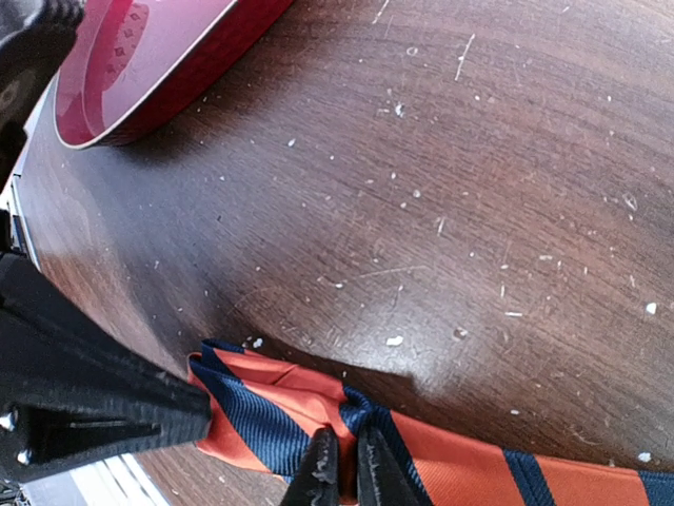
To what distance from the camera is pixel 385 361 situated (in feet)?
0.327

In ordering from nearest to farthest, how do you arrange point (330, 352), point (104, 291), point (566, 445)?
point (566, 445) → point (330, 352) → point (104, 291)

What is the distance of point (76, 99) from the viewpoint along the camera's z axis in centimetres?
21.9

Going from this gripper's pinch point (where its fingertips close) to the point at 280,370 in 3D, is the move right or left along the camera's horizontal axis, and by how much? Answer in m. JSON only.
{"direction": "left", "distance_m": 0.021}

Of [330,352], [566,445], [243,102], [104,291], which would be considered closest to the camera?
[566,445]

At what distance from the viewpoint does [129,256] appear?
0.548ft

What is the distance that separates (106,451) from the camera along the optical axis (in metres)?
0.085

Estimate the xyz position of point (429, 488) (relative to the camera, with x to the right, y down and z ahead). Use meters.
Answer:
(0.023, 0.064, 0.080)

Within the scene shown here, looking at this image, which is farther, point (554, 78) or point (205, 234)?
point (205, 234)

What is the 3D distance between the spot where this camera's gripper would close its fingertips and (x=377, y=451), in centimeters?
1.9

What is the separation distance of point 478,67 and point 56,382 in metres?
0.143

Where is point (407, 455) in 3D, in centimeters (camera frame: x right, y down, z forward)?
(1.7, 5.5, 8.4)

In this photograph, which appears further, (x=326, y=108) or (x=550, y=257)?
(x=326, y=108)

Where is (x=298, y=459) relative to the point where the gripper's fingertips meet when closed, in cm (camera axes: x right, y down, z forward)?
(-1.5, 0.8, 0.3)

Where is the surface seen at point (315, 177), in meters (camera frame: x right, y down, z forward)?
(-0.009, -0.024, 0.116)

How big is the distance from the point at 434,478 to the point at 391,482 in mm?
25

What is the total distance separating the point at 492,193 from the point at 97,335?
11.8 centimetres

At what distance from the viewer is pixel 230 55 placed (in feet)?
0.433

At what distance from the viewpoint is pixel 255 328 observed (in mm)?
123

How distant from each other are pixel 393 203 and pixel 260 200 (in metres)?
0.050

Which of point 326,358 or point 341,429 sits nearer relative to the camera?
point 341,429

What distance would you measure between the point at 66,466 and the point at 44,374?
0.154ft

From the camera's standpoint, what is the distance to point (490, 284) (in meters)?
0.088

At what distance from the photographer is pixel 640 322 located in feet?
0.224

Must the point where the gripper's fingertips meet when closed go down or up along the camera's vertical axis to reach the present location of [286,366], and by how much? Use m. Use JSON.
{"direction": "up", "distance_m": 0.018}

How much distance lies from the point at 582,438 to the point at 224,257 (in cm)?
13.3

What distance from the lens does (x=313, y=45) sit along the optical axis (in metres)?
0.122
